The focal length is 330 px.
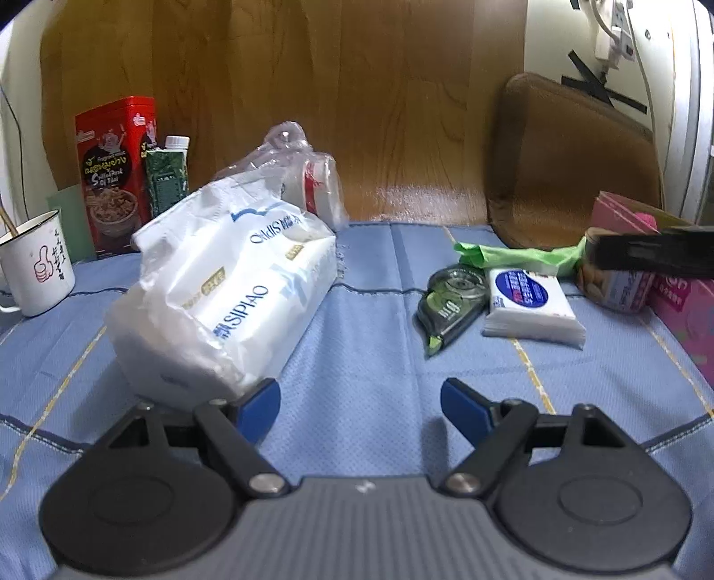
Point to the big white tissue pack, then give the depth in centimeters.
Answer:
(222, 294), 15.0 centimeters

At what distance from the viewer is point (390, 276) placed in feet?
0.909

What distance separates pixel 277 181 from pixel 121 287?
0.589 feet

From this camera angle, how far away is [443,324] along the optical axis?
0.206 m

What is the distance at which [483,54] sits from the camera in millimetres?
336

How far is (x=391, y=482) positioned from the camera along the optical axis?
0.059m

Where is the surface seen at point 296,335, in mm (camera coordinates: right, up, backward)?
(-40, -16, -188)

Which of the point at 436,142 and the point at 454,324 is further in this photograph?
the point at 436,142

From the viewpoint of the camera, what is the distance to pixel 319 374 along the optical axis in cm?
17.7

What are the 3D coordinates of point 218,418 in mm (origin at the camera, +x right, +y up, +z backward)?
(-42, -32, -85)

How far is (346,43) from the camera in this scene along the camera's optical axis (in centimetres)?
32.2

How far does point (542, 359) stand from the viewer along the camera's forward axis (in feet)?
0.631

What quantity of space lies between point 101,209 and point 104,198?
0.045 feet

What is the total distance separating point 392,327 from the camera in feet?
0.707

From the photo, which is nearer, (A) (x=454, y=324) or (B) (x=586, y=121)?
(A) (x=454, y=324)

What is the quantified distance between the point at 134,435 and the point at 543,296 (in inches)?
10.31

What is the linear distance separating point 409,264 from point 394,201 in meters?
0.167

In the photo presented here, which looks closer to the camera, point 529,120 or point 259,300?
point 259,300
